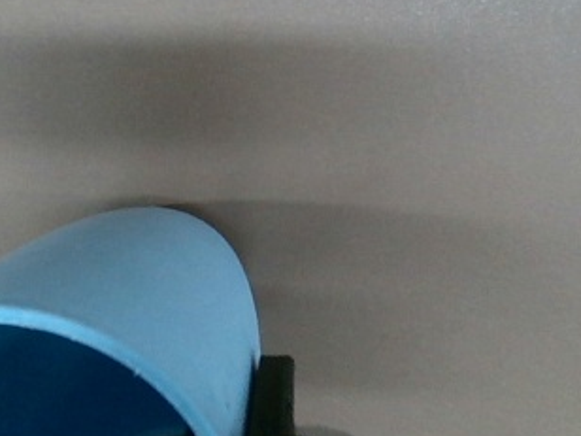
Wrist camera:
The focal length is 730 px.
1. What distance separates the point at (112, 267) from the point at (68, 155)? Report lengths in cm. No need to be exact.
8cm
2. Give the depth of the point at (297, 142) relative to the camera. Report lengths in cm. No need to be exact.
20cm
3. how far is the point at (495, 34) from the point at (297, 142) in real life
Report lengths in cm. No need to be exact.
6cm
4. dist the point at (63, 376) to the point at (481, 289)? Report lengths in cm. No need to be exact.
12cm
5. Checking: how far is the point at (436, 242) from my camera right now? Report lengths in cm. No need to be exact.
21cm
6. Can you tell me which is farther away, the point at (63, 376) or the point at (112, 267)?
The point at (63, 376)
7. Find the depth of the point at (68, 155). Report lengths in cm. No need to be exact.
21cm
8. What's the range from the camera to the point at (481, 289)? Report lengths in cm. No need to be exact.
21cm
